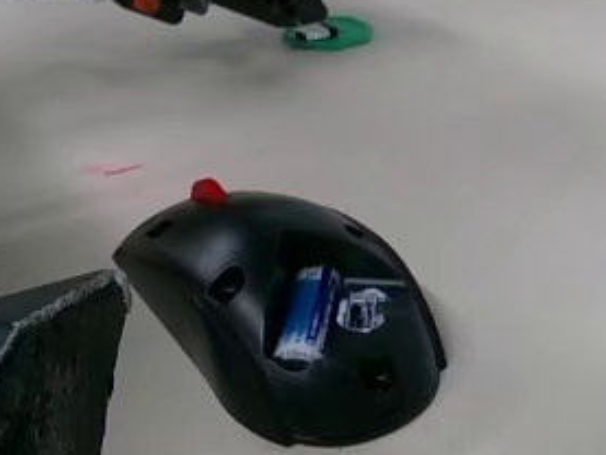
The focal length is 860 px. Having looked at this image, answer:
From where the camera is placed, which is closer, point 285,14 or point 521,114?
point 521,114

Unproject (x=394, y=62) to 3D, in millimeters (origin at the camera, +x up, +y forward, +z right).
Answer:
(81, 416, 45)

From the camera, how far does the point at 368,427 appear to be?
20.1cm

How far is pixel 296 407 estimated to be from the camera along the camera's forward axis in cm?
20.1

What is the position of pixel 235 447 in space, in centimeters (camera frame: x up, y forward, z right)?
(-5.2, 20.2, -1.6)

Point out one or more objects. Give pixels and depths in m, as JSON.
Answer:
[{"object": "small blue-and-white cylindrical battery", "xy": [307, 311], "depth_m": 0.214}]

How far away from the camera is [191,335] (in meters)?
0.227

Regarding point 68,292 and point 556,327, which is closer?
point 68,292

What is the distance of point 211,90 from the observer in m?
0.393

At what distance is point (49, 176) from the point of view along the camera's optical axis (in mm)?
327

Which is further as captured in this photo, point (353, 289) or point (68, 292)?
point (353, 289)

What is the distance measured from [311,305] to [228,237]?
3.2 centimetres

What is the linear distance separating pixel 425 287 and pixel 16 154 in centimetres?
18.2

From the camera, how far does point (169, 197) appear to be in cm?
31.0

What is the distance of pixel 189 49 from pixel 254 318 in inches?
10.29

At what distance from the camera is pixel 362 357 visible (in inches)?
8.09

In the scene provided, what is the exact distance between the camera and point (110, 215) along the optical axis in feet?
0.987

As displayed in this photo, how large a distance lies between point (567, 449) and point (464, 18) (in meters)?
0.323
